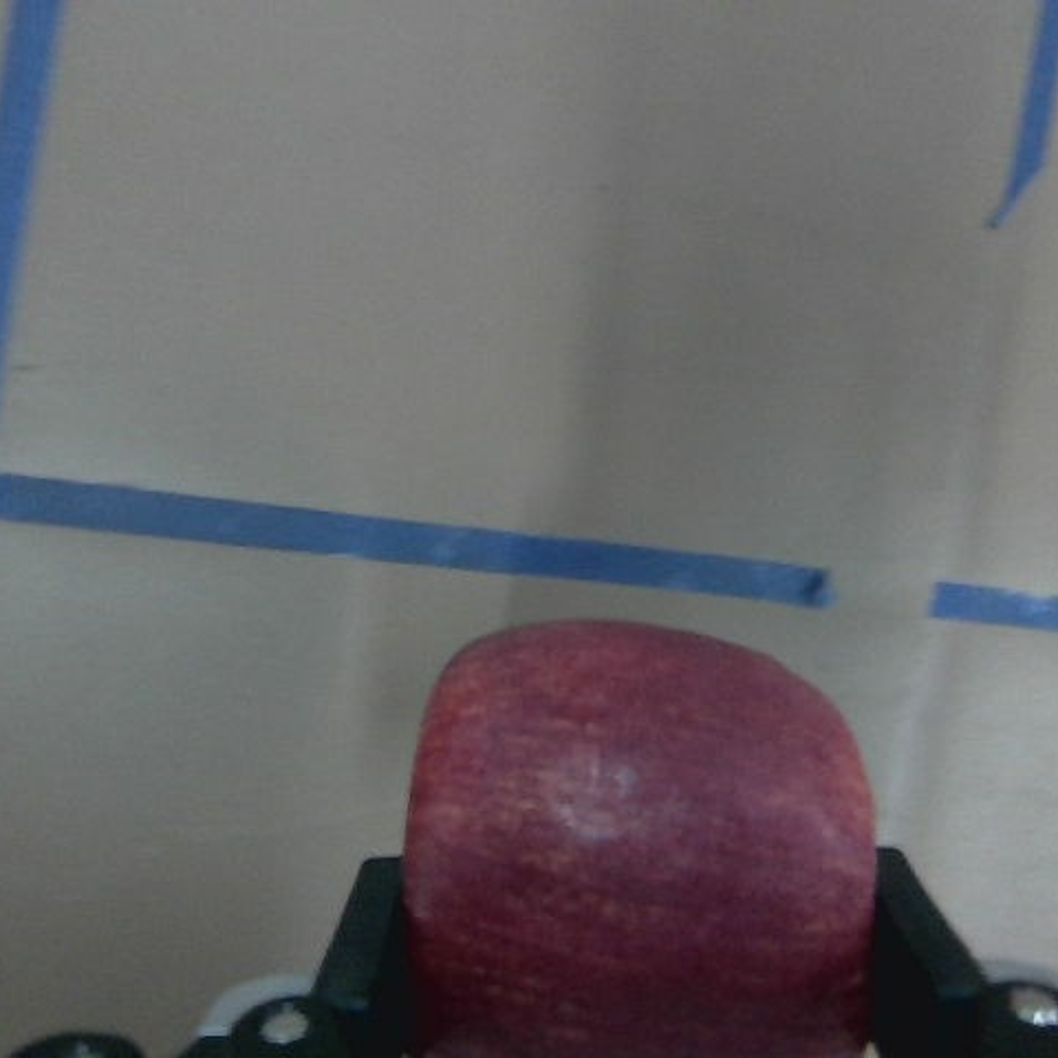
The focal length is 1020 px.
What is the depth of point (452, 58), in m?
0.24
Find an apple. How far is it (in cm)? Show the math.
Location: (640, 858)
Edge pixels: (406, 839), (873, 839)
Size in the image = 873 − 406 = 467 px
Real size ≈ 6.4 cm
Depth = focal length × real size ÷ size in the image = 1020 × 6.4 ÷ 467 = 14.0 cm
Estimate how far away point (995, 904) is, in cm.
28.8
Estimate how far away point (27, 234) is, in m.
0.22
